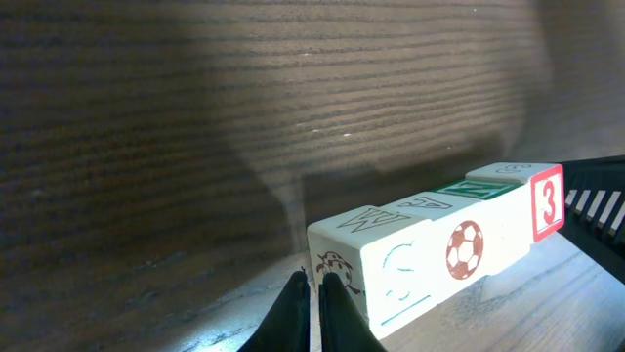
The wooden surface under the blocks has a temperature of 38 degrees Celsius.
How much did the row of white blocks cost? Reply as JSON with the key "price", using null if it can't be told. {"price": null}
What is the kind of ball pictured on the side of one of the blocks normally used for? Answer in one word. Soccer
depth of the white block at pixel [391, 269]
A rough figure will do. Roughly 9cm.
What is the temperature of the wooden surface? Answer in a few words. 38 degrees Celsius
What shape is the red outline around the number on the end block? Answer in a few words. A square with rounded corners
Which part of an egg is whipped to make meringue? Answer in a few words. The egg white
